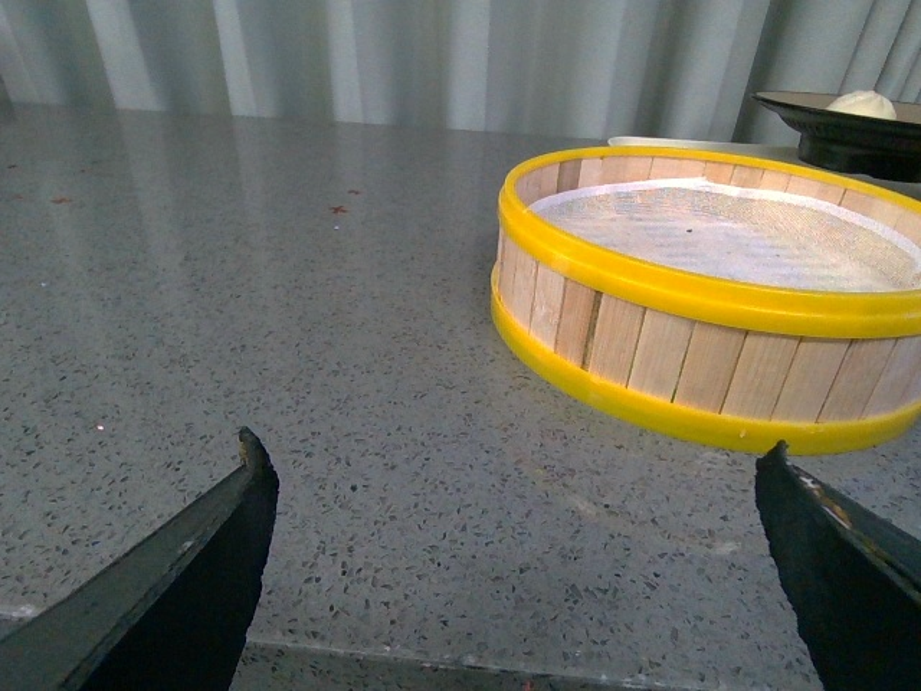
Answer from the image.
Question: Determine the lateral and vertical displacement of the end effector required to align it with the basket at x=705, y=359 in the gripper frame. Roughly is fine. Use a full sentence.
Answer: The gripper should go 8 centimetres to the right and 4 centimetres down.

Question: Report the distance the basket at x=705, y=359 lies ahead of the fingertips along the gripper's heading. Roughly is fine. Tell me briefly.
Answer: About 10 centimetres, forward only.

